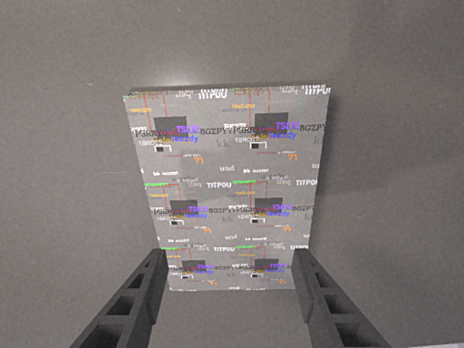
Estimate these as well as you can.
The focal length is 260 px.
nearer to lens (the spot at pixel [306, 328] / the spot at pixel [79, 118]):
The spot at pixel [79, 118]
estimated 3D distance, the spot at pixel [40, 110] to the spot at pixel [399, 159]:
24.3 cm
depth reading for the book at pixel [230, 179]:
17.7 cm
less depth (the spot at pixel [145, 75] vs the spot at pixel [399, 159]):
The spot at pixel [145, 75]
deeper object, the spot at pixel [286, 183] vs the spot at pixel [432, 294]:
The spot at pixel [432, 294]
